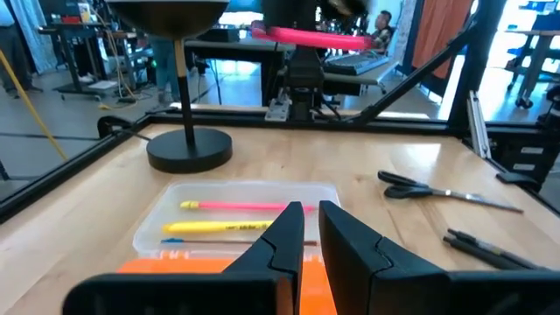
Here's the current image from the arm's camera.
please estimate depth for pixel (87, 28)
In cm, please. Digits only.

363.0

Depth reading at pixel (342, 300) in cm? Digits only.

8.0

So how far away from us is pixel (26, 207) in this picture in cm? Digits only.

38.7

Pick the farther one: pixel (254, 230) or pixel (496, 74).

pixel (496, 74)

